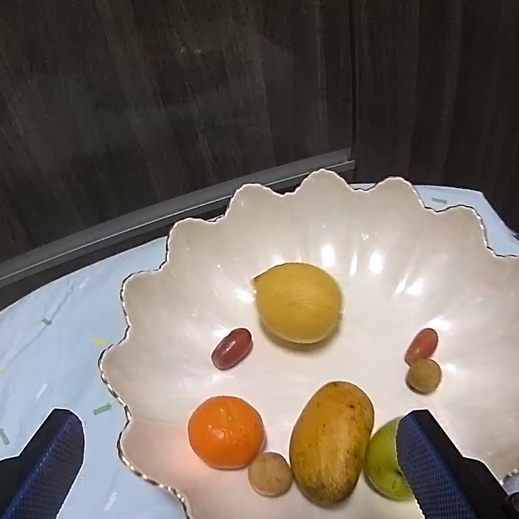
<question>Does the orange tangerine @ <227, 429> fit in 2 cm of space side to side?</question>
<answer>no</answer>
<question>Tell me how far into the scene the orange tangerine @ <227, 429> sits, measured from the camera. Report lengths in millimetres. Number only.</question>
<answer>242</answer>
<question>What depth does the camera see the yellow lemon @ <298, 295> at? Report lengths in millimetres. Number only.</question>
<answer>281</answer>
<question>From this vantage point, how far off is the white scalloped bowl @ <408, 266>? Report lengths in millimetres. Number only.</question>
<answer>323</answer>
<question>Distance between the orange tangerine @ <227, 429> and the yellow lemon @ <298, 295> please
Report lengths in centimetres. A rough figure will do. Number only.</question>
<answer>10</answer>
